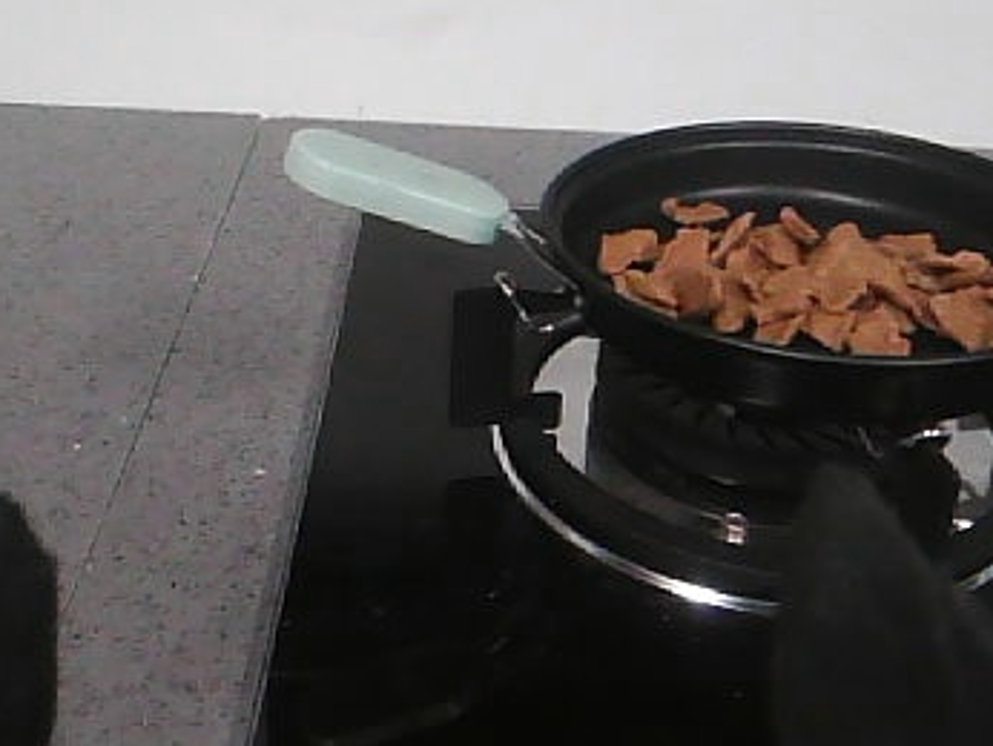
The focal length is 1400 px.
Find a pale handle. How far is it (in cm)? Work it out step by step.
Location: (363, 173)
Edges: (286, 149), (504, 221)
Apparent size = √((504 − 286)² + (221 − 149)²) = 230 px
Actual size ≈ 6.4 cm
Depth = focal length × actual size / apparent size = 1400 × 6.4 / 230 = 39.0 cm
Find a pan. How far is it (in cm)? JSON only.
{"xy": [879, 179], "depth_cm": 49.1}
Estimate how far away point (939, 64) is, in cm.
69.4
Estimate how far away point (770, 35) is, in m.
0.690
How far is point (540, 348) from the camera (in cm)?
47.7
